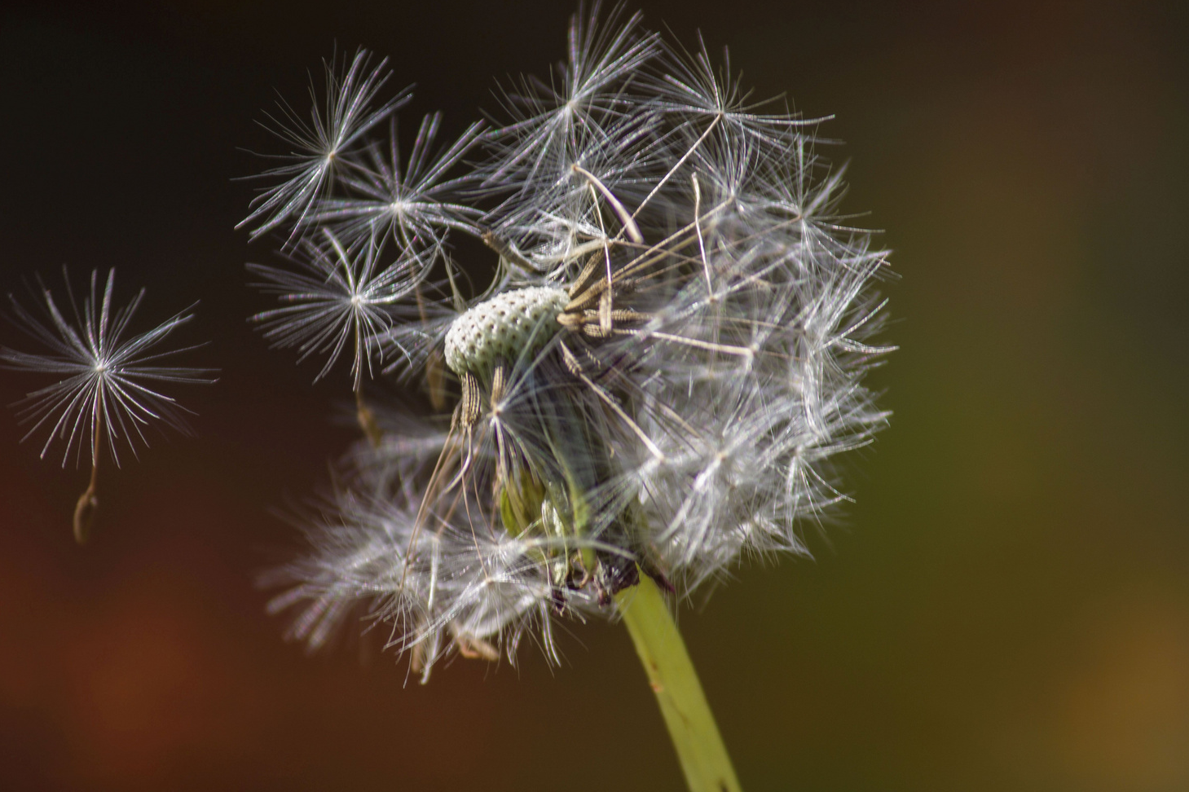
Question: Camera distance of the floating dandelion seed at 97,378?
a: 0.052 metres
b: 0.032 metres
c: 0.141 metres
d: 0.086 metres
Answer: a

